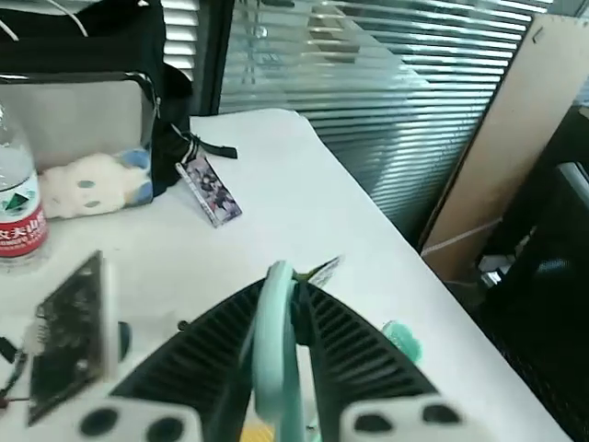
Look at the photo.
The camera is separated from the bottle near (14, 212) by 0.378 m.
The camera is separated from the spot at (488, 107) by 0.949 m.
The camera is separated from the tag near (212, 193) by 0.559 m.
The camera is separated from the spot at (238, 262) by 0.516 m.
The camera is separated from the spot at (300, 229) by 0.584 m.
